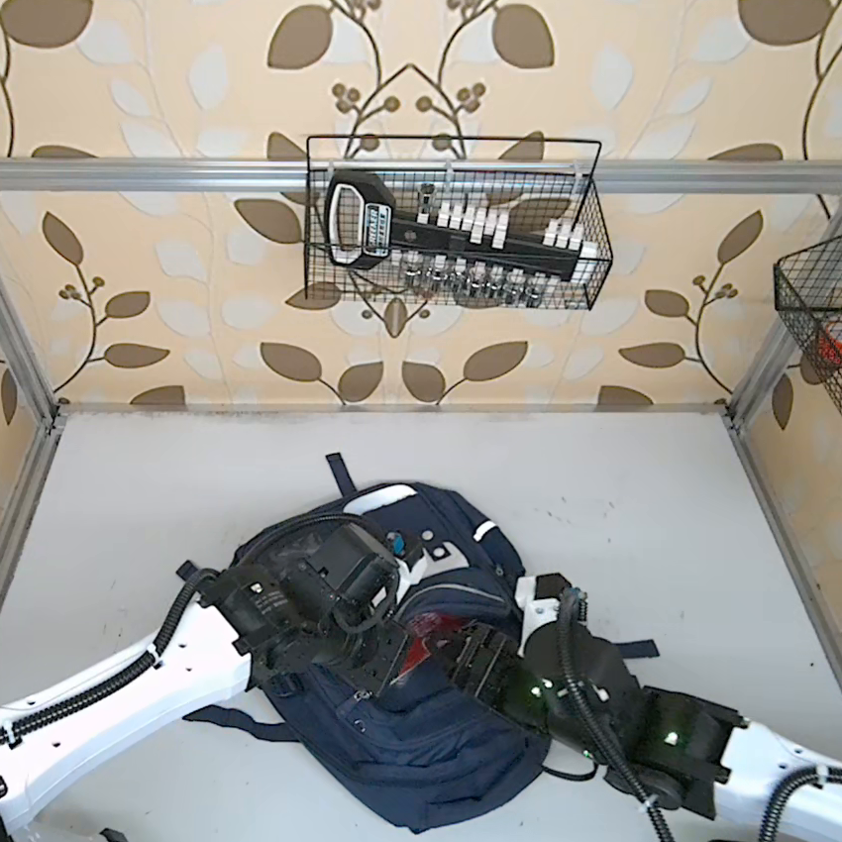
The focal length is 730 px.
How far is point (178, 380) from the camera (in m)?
1.217
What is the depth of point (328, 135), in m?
0.906
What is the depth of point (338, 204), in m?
0.865
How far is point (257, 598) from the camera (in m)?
0.547
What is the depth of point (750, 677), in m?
0.916
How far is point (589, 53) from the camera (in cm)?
83.9
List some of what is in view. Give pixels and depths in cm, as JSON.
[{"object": "black socket wrench set", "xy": [425, 239], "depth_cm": 86.5}]
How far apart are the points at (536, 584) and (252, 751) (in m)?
0.400
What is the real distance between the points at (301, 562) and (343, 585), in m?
0.042
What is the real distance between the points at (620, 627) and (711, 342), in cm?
50.6
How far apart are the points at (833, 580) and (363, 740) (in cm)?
74.9
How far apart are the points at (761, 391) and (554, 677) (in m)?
0.882
